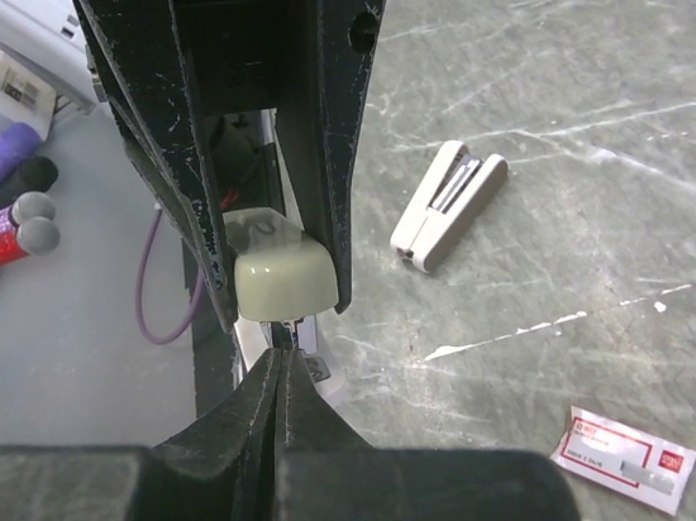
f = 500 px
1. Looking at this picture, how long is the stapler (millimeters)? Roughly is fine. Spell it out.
ninety-seven millimetres
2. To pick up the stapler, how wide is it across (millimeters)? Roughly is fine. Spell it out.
forty-nine millimetres
